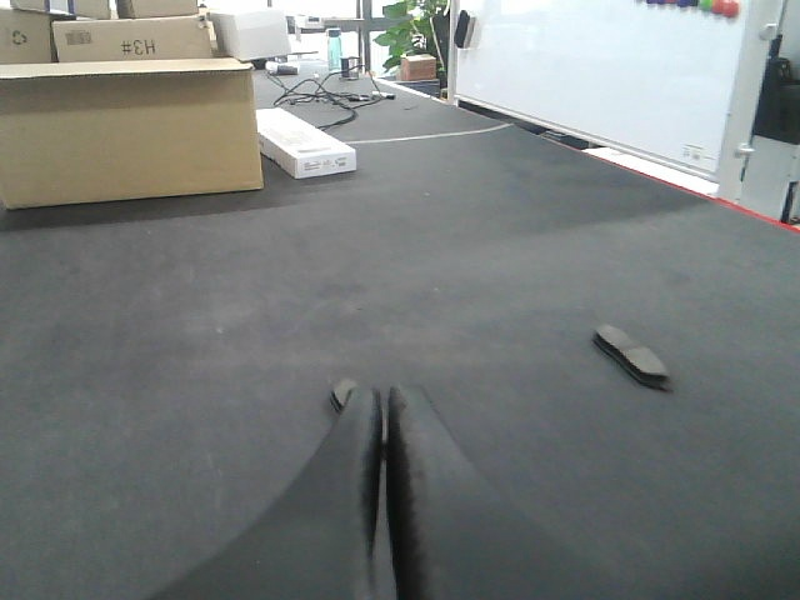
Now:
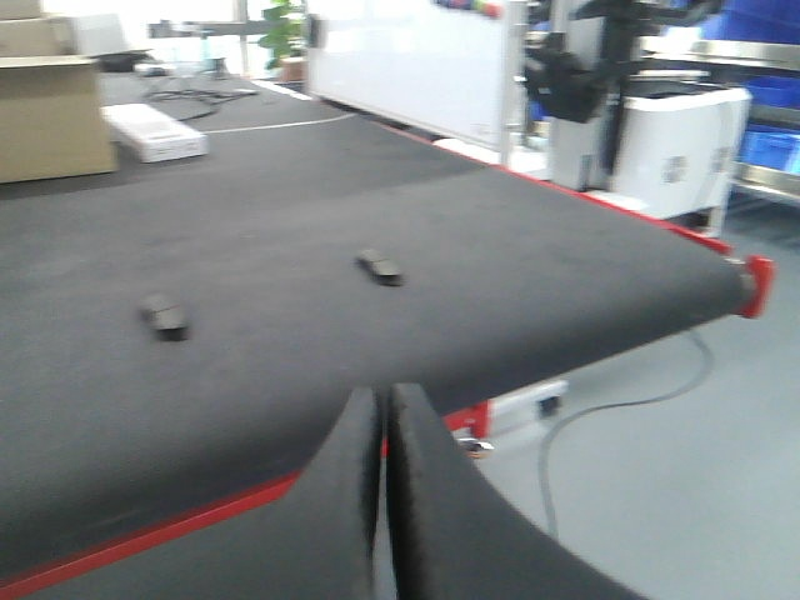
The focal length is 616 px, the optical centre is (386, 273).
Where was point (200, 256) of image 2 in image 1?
[385, 317]
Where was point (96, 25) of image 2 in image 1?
[254, 25]
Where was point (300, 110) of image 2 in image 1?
[448, 118]
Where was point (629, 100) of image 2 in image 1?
out of view
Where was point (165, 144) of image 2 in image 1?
[315, 158]
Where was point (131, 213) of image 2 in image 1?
[291, 246]
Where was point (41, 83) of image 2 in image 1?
[195, 89]
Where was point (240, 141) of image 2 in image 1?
[392, 155]
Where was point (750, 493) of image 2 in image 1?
out of view
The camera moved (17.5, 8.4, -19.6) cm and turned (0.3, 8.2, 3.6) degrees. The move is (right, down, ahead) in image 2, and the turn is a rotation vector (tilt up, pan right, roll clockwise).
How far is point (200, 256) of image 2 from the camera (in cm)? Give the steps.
Match in image 1: (385, 317)
Lens distortion: small
Without the rotation = (385, 317) rotated by (-0.3, -8.2, -3.6) degrees = (299, 323)
Disparity in x = 299 - 200 = 99 px
Pixels from centre = 299 - 386 = -87 px
Depth = (focal length × move right - pixels from centre × move ahead) / disparity = (616 × 17.5 - (-87) × (-19.6)) / 99 = (10780 - 1705.2) / 99 = 9074.8 / 99 = 91.7 cm
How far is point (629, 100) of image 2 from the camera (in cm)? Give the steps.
Match in image 1: out of view, so can't triangulate
Estimated depth ≈ 192.1 cm
